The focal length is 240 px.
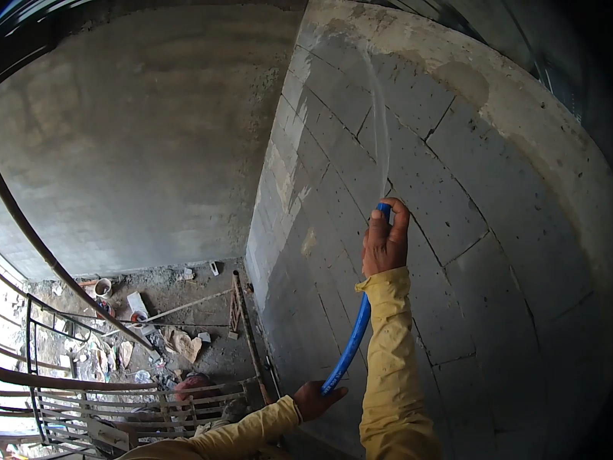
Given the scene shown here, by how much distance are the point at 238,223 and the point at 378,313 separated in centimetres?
238.0

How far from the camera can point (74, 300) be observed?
1949 mm

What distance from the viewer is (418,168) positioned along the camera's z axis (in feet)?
2.15

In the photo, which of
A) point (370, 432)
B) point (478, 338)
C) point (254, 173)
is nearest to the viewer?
point (370, 432)

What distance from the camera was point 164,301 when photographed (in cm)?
252.0

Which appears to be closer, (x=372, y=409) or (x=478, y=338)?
(x=372, y=409)

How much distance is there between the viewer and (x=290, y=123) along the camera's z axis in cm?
142.0

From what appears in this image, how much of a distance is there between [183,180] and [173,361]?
2.08 metres

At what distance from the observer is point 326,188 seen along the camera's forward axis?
3.755 feet

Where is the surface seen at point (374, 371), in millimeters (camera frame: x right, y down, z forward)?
(110, 213, 302)

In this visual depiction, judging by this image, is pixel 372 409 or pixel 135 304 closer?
pixel 372 409

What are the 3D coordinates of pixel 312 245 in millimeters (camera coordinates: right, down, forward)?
(34, 91, 1348)

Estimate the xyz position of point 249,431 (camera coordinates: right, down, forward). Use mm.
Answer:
(-91, 360, 295)

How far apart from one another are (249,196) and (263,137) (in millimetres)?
689

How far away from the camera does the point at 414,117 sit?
24.86 inches

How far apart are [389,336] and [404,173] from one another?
22.31 inches

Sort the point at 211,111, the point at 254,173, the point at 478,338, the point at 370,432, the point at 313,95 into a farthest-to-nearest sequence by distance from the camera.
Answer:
1. the point at 254,173
2. the point at 211,111
3. the point at 313,95
4. the point at 478,338
5. the point at 370,432

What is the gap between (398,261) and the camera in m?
0.31

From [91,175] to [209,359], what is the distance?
239.7cm

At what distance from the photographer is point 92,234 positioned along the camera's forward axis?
1.75 metres

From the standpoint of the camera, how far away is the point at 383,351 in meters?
0.30

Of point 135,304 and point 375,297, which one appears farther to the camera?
point 135,304

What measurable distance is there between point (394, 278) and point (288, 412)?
30.5 cm
